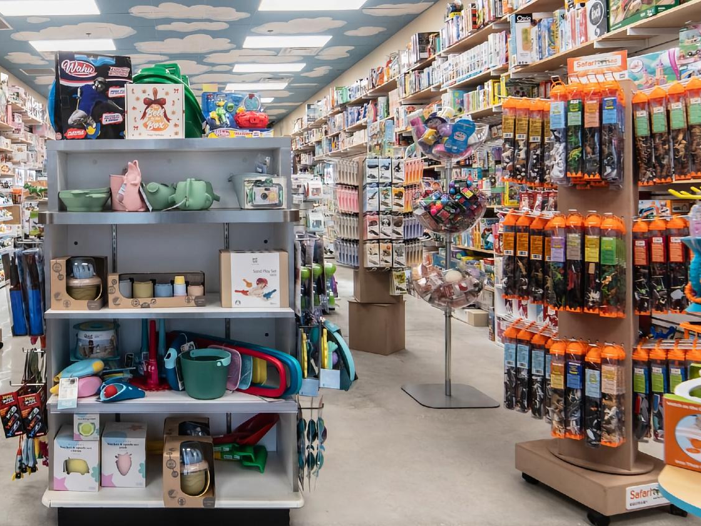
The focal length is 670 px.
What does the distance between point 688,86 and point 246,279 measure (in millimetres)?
1798

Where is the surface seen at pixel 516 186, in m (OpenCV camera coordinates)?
(1.40, -0.65, 5.66)

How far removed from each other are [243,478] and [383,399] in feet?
5.96

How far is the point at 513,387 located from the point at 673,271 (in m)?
0.79

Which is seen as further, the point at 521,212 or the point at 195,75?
the point at 195,75

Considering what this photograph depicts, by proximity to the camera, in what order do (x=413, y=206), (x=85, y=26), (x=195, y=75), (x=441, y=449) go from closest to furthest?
1. (x=441, y=449)
2. (x=413, y=206)
3. (x=85, y=26)
4. (x=195, y=75)

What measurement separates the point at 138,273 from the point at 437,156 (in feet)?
7.19

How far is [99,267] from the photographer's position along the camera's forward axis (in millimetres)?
2498

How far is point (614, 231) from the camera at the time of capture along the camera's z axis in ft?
8.54

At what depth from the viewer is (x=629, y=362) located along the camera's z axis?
2.68 m

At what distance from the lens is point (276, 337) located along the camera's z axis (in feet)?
8.97

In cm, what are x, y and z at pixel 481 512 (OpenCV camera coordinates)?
(53, 101, 271)

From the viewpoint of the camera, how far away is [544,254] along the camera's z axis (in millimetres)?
2759

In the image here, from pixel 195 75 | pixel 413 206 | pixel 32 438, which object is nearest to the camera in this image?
pixel 32 438

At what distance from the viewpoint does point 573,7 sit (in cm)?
477

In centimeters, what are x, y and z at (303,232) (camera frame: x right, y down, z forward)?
(-32, -21, 451)

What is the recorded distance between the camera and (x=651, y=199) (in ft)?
13.6

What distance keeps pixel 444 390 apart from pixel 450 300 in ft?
2.18

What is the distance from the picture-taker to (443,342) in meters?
6.00

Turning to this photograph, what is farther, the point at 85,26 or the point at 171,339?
the point at 85,26

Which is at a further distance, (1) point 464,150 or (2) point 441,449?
(1) point 464,150

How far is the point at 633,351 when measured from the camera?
105 inches

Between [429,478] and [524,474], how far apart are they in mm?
427
